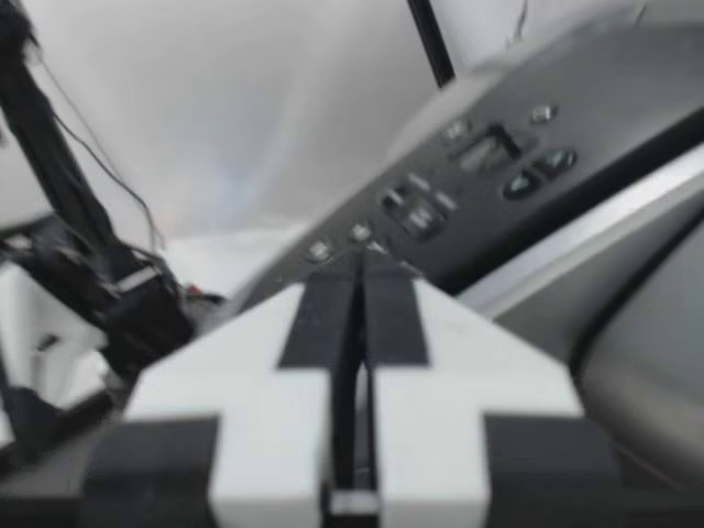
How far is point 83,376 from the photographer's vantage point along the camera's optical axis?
832mm

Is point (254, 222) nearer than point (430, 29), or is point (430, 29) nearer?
point (430, 29)

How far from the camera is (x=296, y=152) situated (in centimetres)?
86.8

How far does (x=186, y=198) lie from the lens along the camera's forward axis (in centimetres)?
91.0

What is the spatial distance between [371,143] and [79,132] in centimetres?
35.1

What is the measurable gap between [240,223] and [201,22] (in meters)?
0.273

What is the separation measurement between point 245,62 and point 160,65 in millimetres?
95

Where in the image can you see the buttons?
[523, 184]

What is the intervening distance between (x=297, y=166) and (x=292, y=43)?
0.538ft

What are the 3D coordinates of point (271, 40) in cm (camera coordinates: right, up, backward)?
(-8.5, 25.6, -76.5)

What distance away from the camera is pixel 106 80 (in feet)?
2.596

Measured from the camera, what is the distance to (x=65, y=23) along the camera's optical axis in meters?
0.744

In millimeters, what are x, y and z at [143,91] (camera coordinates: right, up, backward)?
(-235, 209, -801)

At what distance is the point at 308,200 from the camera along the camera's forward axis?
3.002ft

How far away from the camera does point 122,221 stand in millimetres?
919

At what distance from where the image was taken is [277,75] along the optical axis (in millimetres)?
796
